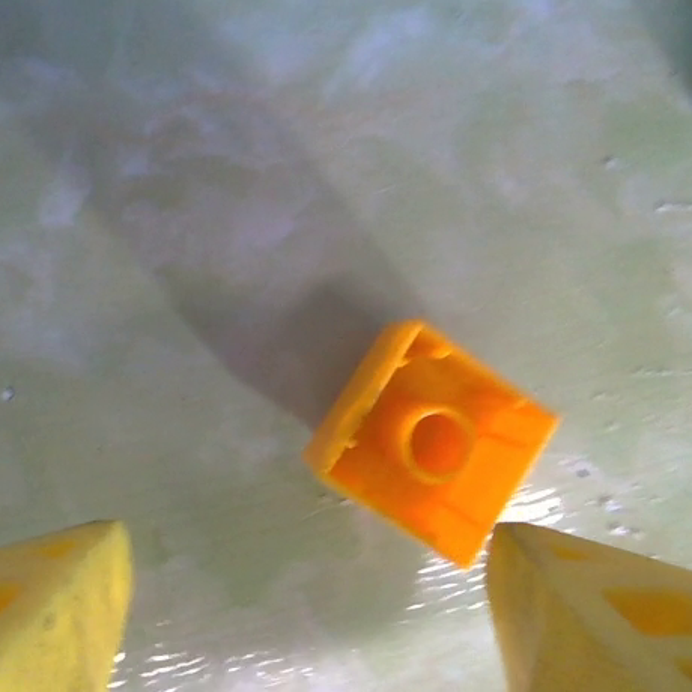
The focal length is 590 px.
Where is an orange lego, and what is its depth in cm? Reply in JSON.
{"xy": [429, 440], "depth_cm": 11.0}
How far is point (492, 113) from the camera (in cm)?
12.7
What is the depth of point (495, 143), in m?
0.127
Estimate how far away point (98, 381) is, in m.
0.114
